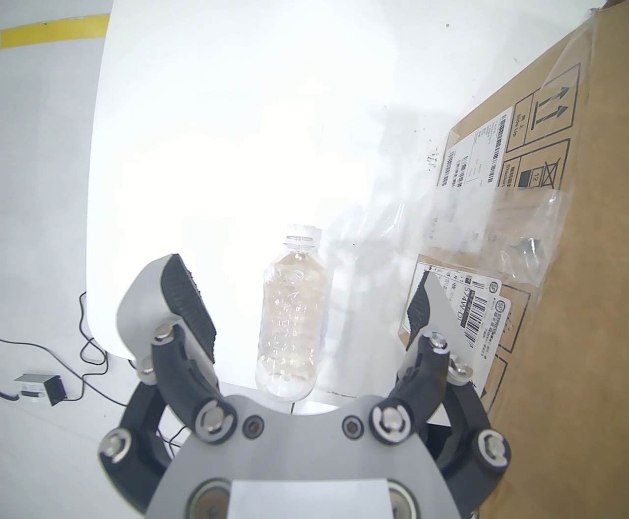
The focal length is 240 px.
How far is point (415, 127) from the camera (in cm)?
24.4
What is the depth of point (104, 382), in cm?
104.5
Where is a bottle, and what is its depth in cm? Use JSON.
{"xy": [296, 281], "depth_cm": 25.6}
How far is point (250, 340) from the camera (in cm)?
29.8
